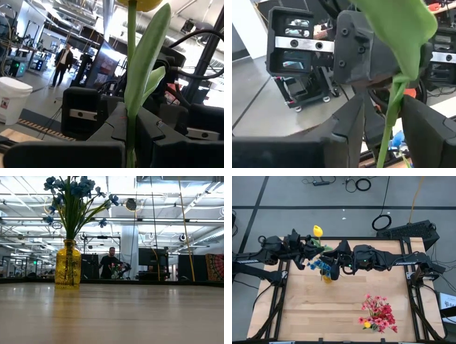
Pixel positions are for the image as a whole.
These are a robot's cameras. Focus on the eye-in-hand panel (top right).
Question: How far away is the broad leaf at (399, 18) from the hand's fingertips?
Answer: 56 millimeters

